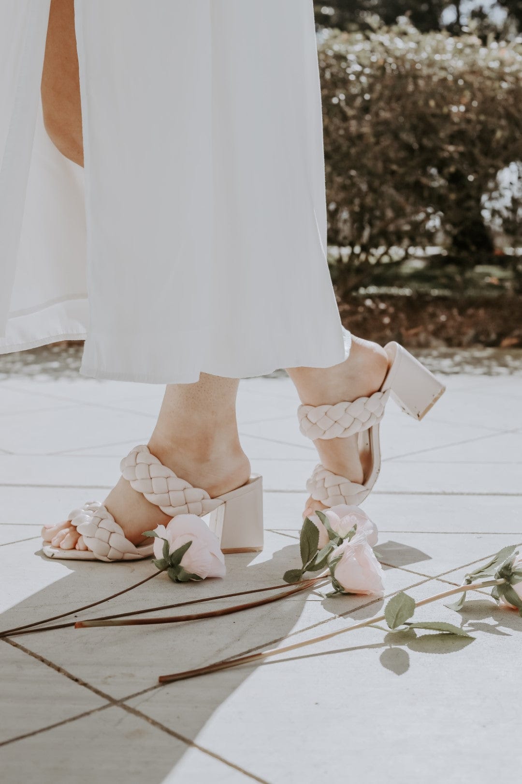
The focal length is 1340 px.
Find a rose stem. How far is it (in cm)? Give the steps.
Position in the image: (313, 640)
Edges: (163, 683), (503, 579)
Apparent size = √((503 − 163)² + (683 − 579)²) = 356 px
Physical size ≈ 29.7 cm
Distance from the camera = focal length × physical size ÷ apparent size = 1340 × 29.7 ÷ 356 = 111.8 cm
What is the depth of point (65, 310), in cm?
149.2
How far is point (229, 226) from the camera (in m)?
1.301
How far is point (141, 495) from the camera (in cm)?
140.7
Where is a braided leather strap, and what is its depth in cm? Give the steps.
Position in the image: (164, 485)
Edges: (123, 459), (207, 513)
Apparent size = √((207 − 123)² + (513 − 459)²) = 100 px
Physical size ≈ 10.5 cm
Distance from the camera = focal length × physical size ÷ apparent size = 1340 × 10.5 ÷ 100 = 140.7 cm
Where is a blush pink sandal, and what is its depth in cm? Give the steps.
Position in the image: (174, 503)
Edges: (44, 542), (261, 503)
Apparent size = √((261 − 44)² + (542 − 503)²) = 220 px
Physical size ≈ 23.2 cm
Distance from the camera = focal length × physical size ÷ apparent size = 1340 × 23.2 ÷ 220 = 141.3 cm
